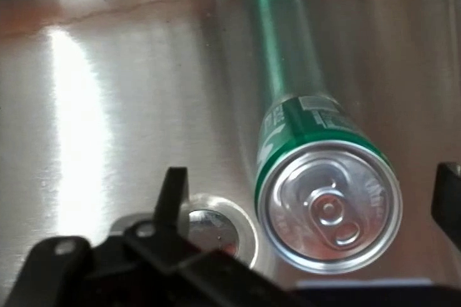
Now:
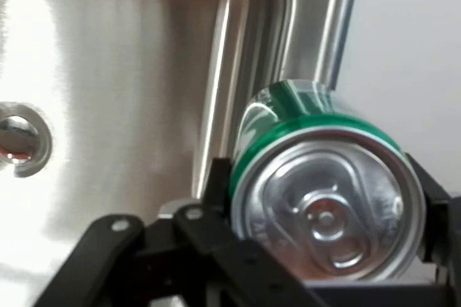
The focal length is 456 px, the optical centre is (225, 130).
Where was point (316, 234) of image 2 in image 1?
moved
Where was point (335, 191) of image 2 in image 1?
moved
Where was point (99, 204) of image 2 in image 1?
hidden
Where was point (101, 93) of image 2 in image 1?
hidden
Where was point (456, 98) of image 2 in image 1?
out of view
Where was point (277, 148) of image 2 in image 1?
moved
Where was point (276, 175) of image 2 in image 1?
moved
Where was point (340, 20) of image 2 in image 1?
out of view
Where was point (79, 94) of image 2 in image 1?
hidden
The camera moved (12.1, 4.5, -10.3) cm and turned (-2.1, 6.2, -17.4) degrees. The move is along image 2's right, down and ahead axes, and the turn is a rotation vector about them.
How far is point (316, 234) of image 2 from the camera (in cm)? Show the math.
Same point in image 1: it moved, so can't triangulate
Depth ≈ 13.8 cm
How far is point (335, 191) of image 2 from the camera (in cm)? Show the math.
Same point in image 1: it moved, so can't triangulate
Depth ≈ 13.7 cm
